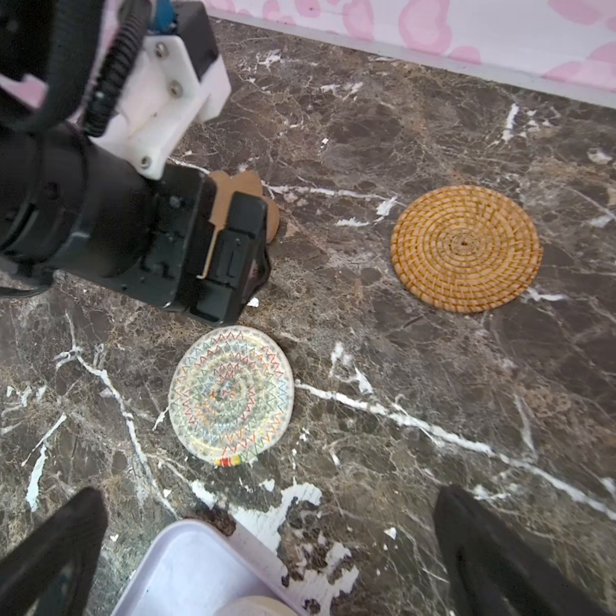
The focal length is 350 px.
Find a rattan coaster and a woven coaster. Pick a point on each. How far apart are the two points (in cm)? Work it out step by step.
Rattan coaster: pixel (466, 253), depth ≈ 27.3 cm
Woven coaster: pixel (230, 396), depth ≈ 28.2 cm
Difference in the image plane ≈ 21.6 cm
Depth difference = 28.2 − 27.3 = 0.9 cm
Distance = √(difference in the image plane² + depth difference²) = √(21.6² + 0.9²) = 21.6 cm
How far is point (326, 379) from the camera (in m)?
0.273
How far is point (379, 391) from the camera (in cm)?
26.0
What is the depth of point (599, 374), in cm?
22.8
